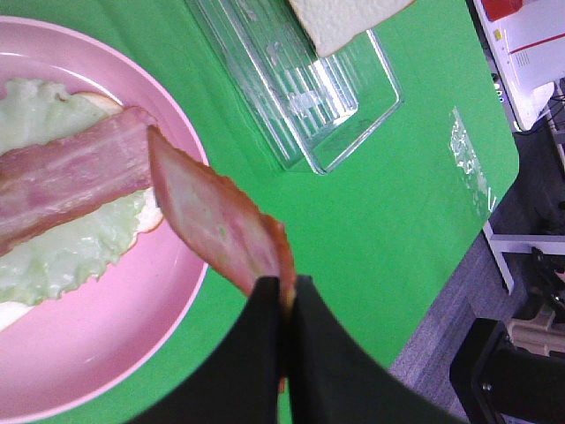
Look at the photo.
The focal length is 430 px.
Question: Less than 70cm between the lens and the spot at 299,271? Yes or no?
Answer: yes

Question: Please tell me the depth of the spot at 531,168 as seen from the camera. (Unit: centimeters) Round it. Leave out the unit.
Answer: 246

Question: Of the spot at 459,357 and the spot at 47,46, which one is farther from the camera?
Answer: spot at 459,357

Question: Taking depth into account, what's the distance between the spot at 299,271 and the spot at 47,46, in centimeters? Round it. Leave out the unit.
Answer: 25

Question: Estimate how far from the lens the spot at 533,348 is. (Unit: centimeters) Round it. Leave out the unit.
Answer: 213

